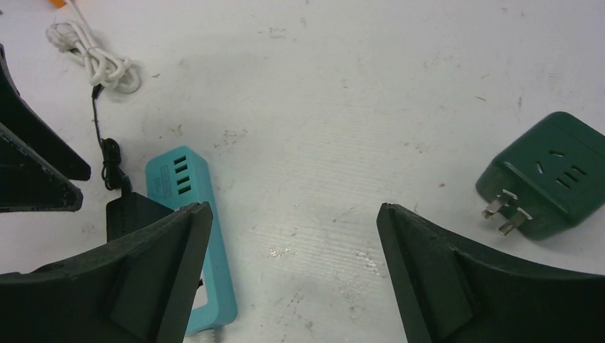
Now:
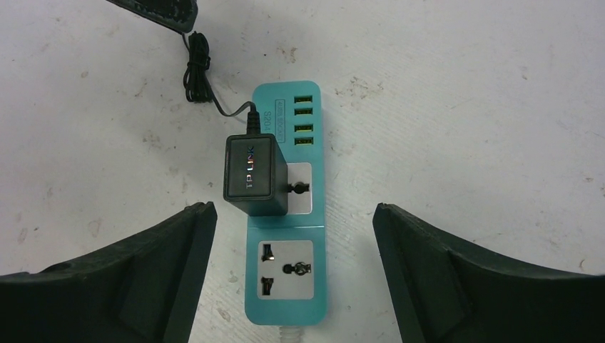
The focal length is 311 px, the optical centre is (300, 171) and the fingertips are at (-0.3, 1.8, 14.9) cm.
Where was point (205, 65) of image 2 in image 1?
[117, 160]
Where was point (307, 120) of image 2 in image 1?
[185, 174]
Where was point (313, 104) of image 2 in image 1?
[187, 161]
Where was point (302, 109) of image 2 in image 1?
[181, 167]
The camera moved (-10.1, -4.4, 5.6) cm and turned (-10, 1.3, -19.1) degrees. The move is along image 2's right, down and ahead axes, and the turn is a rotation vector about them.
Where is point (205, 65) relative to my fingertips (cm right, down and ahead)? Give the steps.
In image 1: (117, 160)
Lens distortion: small
Without the rotation = (117, 160) rotated by (10, -1.3, 19.1) degrees = (124, 41)
Parallax in x = 124 − 205 = -81 px
Pixels from centre = 124 − 300 = -176 px
Depth = (focal length × move right − pixels from centre × move ahead) / parallax = (311 × (-10.1) − (-176) × 5.6) / (-81) = (-3141.1 − (-985.6)) / (-81) = -2155.5 / (-81) = 26.6 cm
Right of the camera = (x − centre x) × depth / focal length = (205 − 300) × 26.6 / 311 = -8.1 cm
Down from the camera = (y − centre y) × depth / focal length = (65 − 171) × 26.6 / 311 = -9.1 cm
From the fingertips = (right, down, depth) − fingertips = (-8.1, -9.1, 26.6) − (-0.3, 1.8, 14.9) = (-7.8, -10.9, 11.7) cm
Would closing now pinch that exact spot? no
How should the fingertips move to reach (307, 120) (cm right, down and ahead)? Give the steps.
In image 1: (185, 174)
Lens distortion: small
Without the rotation = (185, 174) rotated by (10, -1.3, 19.1) degrees = (189, 79)
Parallax in x = 189 − 307 = -118 px
Pixels from centre = 189 − 300 = -111 px
Depth = (focal length × move right − pixels from centre × move ahead) / parallax = (311 × (-10.1) − (-111) × 5.6) / (-118) = (-3141.1 − (-621.6)) / (-118) = -2519.5 / (-118) = 21.4 cm
Right of the camera = (x − centre x) × depth / focal length = (307 − 300) × 21.4 / 311 = 0.5 cm
Down from the camera = (y − centre y) × depth / focal length = (120 − 171) × 21.4 / 311 = -3.5 cm
From the fingertips = (right, down, depth) − fingertips = (0.5, -3.5, 21.4) − (-0.3, 1.8, 14.9) = (0.8, -5.3, 6.5) cm
Would closing now pinch that exact spot? no
